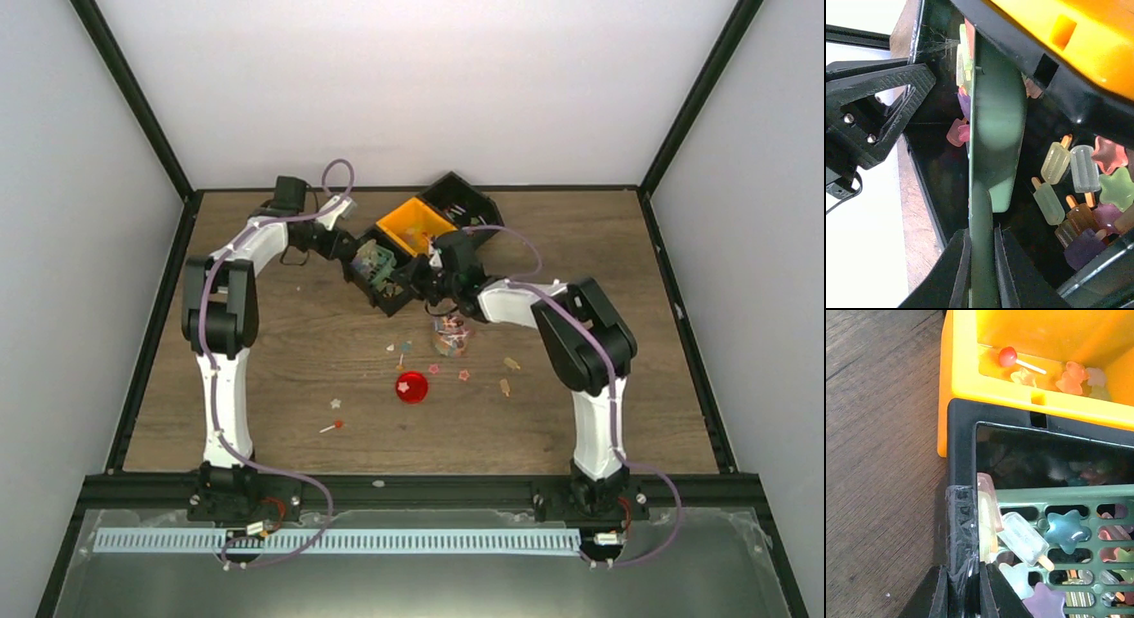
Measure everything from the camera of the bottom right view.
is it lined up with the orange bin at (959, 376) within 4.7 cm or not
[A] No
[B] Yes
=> A
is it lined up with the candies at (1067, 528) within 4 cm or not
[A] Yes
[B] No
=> B
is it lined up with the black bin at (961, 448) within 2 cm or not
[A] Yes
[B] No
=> B
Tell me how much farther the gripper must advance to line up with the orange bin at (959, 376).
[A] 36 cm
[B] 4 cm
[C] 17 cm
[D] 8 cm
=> B
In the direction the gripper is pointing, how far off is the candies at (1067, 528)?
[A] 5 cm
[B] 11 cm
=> A
